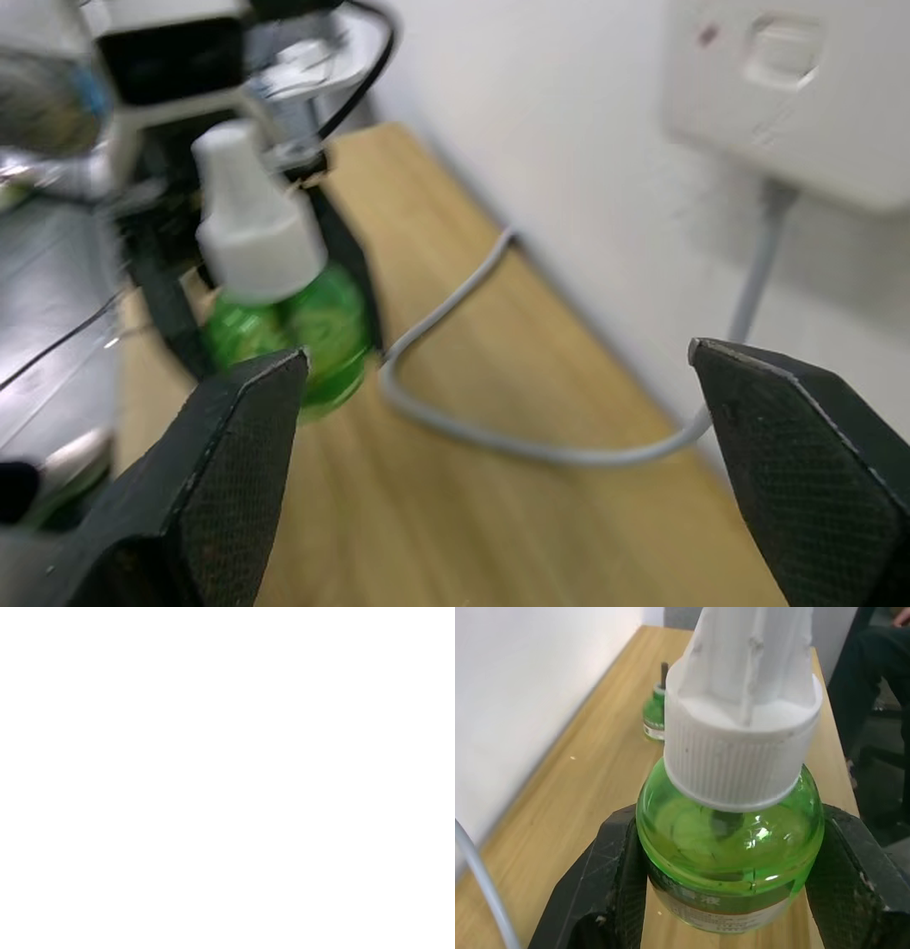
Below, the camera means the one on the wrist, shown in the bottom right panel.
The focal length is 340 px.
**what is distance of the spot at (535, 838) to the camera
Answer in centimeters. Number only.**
27.6

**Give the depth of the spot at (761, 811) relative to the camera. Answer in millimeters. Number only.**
64

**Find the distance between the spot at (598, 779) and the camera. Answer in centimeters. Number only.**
32.7

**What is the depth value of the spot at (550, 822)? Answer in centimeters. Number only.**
28.9

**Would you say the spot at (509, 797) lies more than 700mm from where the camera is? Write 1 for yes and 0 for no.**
0

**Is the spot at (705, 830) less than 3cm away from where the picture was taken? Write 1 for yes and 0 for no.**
0

